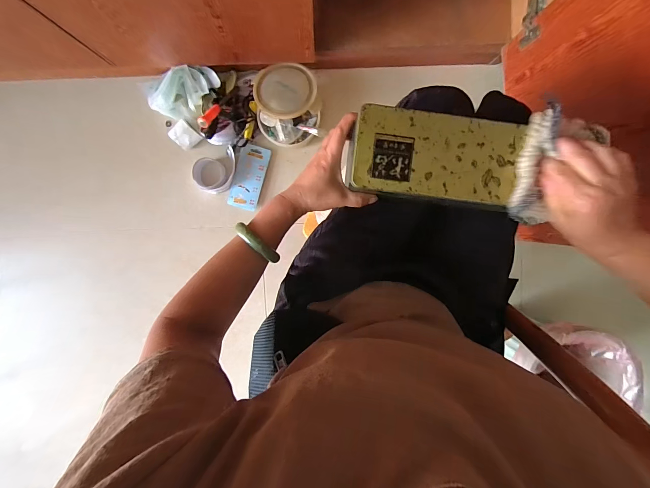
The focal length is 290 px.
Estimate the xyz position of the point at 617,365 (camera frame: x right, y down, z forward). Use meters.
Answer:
(0.675, 0.279, 0.670)

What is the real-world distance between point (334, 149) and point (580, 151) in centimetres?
26.4

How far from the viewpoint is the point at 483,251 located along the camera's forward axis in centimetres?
44.9

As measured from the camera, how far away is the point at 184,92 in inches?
31.43

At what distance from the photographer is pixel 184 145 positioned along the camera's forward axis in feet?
2.699

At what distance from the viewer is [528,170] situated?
32.2cm

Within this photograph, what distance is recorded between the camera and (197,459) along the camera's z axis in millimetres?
158

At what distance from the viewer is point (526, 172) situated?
0.324 meters

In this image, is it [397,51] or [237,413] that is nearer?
[237,413]

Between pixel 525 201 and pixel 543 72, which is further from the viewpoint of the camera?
pixel 543 72

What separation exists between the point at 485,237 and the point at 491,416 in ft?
1.046

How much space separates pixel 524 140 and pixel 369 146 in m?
0.179

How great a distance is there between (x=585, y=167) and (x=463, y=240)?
18.0 centimetres

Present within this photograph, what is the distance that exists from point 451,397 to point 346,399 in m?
0.072

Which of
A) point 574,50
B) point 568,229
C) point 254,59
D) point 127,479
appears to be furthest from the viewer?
point 254,59

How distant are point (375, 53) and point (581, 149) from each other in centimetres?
63.2

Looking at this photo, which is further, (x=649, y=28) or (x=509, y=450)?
(x=649, y=28)

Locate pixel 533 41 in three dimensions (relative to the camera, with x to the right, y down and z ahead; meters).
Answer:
(0.472, -0.458, 0.650)

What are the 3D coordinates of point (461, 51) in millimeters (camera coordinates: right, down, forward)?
(354, -498, 744)

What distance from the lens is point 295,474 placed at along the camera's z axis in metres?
0.144

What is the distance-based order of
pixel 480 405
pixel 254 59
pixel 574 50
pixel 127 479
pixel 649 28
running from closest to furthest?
pixel 127 479, pixel 480 405, pixel 649 28, pixel 574 50, pixel 254 59

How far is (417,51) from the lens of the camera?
76.1 cm

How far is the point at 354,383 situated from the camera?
199 millimetres
